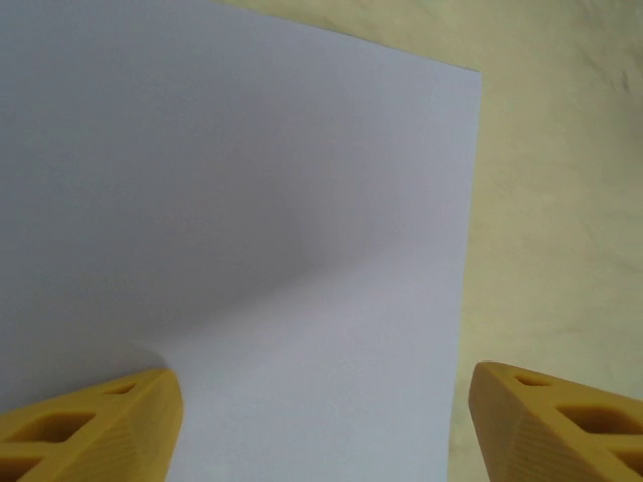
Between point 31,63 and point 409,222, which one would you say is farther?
point 409,222

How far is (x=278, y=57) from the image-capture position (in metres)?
0.098

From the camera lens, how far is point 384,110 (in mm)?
121

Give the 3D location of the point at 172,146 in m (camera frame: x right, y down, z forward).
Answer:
(-0.032, -0.021, 0.087)

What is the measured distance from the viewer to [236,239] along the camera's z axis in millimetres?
100

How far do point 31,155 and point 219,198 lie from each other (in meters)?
0.038

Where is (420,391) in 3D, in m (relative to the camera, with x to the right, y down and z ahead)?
(0.040, 0.060, 0.152)

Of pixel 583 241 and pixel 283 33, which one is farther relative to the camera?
pixel 583 241

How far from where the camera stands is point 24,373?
78 mm

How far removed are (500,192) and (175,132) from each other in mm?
132

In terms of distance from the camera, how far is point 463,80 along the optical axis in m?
0.139

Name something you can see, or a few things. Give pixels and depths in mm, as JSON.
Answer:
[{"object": "paper", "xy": [251, 201], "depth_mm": 100}]

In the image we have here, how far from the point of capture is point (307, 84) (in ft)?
0.342

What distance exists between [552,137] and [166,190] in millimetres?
173

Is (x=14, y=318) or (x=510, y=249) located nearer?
(x=14, y=318)

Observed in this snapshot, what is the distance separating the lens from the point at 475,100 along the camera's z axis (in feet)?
0.475

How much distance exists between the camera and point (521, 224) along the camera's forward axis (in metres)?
0.176

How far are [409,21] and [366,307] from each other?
9.1 cm
